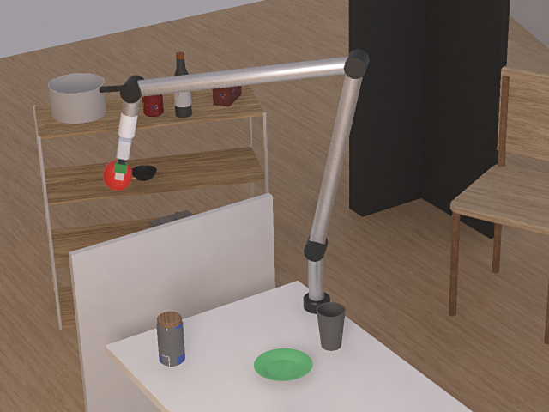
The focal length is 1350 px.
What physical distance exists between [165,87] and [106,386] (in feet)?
2.953

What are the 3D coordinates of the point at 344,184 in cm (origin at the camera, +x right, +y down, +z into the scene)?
(31.4, -9.8, 605.6)

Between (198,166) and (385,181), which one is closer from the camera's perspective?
(198,166)

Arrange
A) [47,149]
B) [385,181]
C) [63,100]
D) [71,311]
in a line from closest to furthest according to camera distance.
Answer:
1. [63,100]
2. [71,311]
3. [385,181]
4. [47,149]

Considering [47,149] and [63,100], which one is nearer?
[63,100]

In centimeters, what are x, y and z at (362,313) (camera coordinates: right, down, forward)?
(32.9, 40.3, 505.1)

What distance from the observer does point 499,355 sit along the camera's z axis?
15.652 feet

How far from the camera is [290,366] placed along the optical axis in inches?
136.20

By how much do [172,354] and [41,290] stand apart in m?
1.925

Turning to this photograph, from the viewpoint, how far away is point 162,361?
3.480 m

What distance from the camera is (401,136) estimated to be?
570.2 centimetres

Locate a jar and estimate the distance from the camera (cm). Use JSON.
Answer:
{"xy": [171, 338], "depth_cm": 343.9}

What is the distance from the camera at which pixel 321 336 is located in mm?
3522

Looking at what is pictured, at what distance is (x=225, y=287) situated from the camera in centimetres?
392.1

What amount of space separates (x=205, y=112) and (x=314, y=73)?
1474 millimetres

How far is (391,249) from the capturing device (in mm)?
5496

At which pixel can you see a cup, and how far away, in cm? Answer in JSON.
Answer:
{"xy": [330, 324], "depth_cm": 348.3}

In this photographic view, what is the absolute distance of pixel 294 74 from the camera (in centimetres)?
341.0

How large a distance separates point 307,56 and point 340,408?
4453 millimetres
